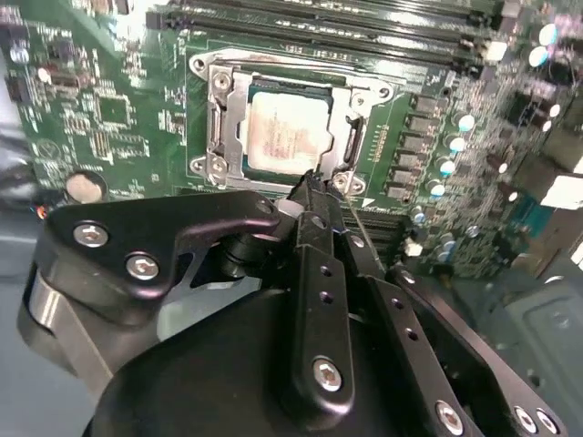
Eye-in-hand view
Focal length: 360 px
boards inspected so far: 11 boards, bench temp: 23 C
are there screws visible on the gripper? yes, several
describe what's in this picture A black robotic hand reaches over a green circuit board with a processor in a metal-framed socket, memory slots and a row of capacitors.
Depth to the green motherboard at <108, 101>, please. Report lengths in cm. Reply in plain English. The camera is 18.8 cm from the green motherboard at <108, 101>.
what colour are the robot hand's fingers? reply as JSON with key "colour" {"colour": "black"}
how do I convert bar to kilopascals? Multiply the bar value by 100 to get kilopascals.
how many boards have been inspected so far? 11 boards
